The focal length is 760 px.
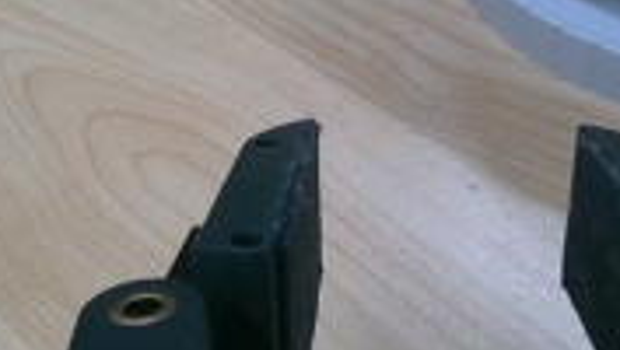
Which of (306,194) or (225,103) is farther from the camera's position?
(225,103)

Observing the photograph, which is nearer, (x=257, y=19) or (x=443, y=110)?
(x=443, y=110)

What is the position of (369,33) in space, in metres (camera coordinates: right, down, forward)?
(0.016, -0.037, 0.198)

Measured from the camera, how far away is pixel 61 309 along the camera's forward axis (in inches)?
6.61

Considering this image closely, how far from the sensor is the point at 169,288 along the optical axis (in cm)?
7.5

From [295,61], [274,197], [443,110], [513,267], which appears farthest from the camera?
[295,61]

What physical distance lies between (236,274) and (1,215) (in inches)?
5.11

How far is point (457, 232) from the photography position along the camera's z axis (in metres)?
0.16

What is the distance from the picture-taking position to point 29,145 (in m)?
0.20

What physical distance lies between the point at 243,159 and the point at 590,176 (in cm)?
4.4

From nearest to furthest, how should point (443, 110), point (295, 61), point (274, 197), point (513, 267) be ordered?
1. point (274, 197)
2. point (513, 267)
3. point (443, 110)
4. point (295, 61)

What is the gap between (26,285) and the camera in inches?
6.84

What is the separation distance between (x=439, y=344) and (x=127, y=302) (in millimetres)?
84

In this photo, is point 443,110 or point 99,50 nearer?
point 443,110

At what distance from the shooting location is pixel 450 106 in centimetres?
17.7

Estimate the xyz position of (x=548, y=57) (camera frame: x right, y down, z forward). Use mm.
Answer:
(56, -28, 174)

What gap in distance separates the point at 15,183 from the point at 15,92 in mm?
33

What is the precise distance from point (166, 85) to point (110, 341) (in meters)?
0.14

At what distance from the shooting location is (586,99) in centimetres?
16.9

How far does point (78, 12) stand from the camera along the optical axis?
0.750 ft

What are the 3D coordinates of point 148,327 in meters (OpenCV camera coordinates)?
(-0.014, 0.013, 0.070)

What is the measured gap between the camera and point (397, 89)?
184mm
